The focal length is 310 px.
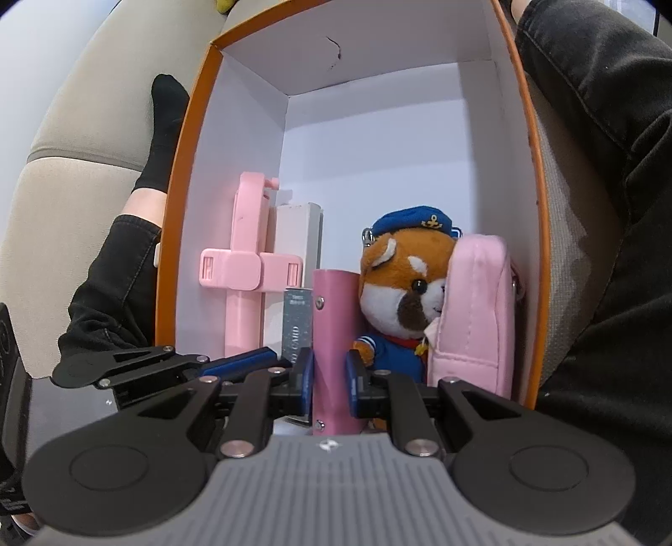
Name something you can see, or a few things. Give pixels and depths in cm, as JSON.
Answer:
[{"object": "pink case", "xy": [334, 319], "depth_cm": 13.4}, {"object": "pink pouch", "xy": [479, 311], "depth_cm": 12.7}, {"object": "plush red panda", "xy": [405, 290], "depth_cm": 15.1}]

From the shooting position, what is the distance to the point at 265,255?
224 mm

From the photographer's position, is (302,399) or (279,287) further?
(279,287)

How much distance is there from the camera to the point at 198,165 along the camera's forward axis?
0.202m

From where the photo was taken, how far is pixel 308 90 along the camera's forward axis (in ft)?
0.859

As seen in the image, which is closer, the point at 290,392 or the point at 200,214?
the point at 290,392

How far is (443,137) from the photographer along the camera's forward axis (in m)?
0.203

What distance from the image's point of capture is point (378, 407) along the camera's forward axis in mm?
91

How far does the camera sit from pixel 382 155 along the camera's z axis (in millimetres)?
226

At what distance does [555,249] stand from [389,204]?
12.5cm

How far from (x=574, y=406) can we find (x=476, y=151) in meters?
0.177

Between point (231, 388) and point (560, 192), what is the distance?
22.7cm

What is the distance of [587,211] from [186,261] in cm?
28.3

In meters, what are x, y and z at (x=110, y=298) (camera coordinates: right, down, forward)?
(-0.263, 0.012, 0.309)

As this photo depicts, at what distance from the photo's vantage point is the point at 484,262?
0.430 ft

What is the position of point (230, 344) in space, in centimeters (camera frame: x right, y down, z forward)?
(-7.4, 4.2, 22.5)

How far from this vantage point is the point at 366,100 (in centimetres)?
23.7

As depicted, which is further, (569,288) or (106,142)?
(106,142)
